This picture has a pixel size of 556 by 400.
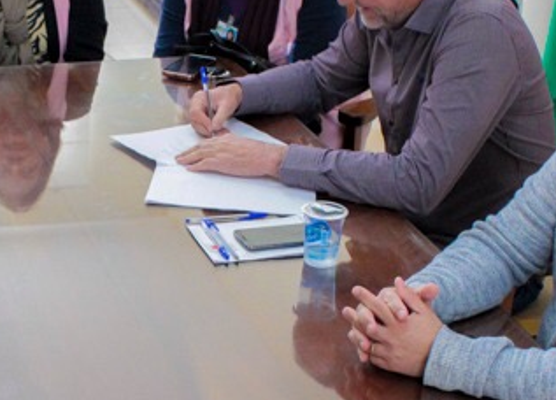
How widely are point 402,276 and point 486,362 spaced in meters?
0.36

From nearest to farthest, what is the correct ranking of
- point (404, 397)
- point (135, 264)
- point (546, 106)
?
point (404, 397), point (135, 264), point (546, 106)

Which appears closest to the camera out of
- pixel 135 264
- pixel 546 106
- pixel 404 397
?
pixel 404 397

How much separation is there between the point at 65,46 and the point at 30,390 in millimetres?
1776

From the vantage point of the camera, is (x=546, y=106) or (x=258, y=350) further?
(x=546, y=106)

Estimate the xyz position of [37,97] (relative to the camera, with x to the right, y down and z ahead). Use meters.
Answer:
(-0.56, -0.24, 2.77)

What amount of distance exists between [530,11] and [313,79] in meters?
1.93

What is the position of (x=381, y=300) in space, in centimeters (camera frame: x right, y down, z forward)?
(14, 14, 174)

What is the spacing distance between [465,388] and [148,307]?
0.50 metres

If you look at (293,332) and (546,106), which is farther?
(546,106)

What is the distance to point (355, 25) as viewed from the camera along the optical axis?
275cm

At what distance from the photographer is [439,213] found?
2.60 metres

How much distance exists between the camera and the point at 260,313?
1.87 metres

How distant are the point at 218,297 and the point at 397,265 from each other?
33cm

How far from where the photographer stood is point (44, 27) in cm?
321

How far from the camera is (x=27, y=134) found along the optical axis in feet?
8.35

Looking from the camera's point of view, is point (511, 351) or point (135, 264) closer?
point (511, 351)

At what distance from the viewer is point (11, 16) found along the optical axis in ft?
10.3

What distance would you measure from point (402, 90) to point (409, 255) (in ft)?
1.84

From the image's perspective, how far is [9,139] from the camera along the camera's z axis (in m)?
2.51

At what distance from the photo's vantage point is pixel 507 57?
2.34m

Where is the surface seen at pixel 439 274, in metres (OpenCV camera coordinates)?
(0.25, 0.12, 1.93)

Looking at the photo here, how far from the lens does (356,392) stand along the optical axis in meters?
1.68
